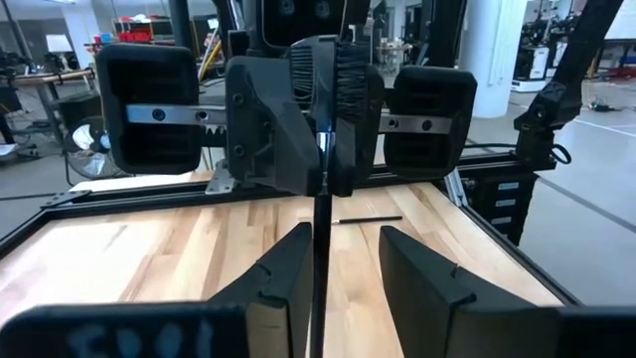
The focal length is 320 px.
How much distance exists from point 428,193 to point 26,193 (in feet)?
10.720

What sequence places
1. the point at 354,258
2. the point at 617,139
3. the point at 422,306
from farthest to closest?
the point at 617,139, the point at 354,258, the point at 422,306

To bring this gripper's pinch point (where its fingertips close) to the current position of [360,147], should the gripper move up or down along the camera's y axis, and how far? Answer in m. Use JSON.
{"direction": "up", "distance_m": 0.035}

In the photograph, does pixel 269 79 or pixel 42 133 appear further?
pixel 42 133

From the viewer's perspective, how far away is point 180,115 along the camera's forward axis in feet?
0.509

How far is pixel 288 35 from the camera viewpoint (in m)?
0.175

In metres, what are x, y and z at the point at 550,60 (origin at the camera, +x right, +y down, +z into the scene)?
(3.174, -1.686, 4.408)

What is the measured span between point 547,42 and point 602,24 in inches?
193.21

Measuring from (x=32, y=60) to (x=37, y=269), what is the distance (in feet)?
14.483

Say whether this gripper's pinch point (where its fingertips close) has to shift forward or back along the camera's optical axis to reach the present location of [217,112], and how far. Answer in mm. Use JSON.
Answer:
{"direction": "forward", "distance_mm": 47}

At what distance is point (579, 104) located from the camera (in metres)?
0.621

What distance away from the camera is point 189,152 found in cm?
17.1

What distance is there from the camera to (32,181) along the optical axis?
2815 millimetres

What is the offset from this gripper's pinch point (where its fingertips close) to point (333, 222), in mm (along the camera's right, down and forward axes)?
(10, 47, 417)

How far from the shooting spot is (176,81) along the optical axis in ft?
0.501

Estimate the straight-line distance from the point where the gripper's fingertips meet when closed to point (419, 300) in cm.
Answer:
3.9

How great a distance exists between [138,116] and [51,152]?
14.355 ft

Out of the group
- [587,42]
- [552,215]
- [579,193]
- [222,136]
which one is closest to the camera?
[222,136]

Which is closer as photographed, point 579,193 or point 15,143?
point 579,193

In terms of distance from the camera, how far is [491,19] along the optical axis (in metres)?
3.269

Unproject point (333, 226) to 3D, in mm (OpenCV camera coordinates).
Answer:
(20, 71, 518)

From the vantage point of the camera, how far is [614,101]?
4.179 meters

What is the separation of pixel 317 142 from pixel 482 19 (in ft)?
12.986

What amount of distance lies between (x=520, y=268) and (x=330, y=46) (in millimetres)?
409

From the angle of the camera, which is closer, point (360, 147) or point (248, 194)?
point (360, 147)

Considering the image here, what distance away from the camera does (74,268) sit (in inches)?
17.62

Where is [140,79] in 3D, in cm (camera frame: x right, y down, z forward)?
(-8.4, -4.8, 14.9)
